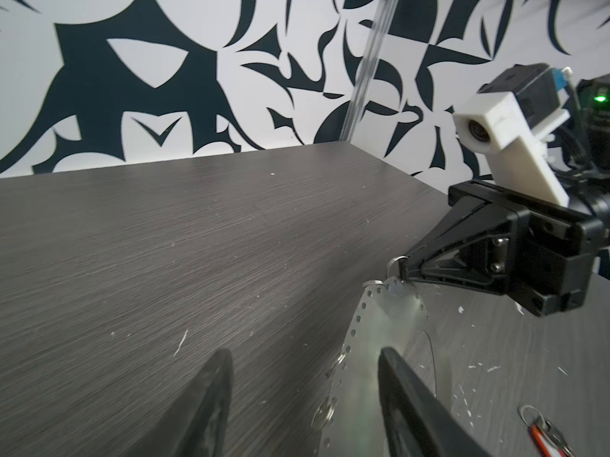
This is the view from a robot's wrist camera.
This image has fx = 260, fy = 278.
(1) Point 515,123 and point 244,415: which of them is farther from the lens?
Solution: point 244,415
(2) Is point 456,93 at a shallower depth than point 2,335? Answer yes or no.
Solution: no
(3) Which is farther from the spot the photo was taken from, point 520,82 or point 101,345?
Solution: point 101,345
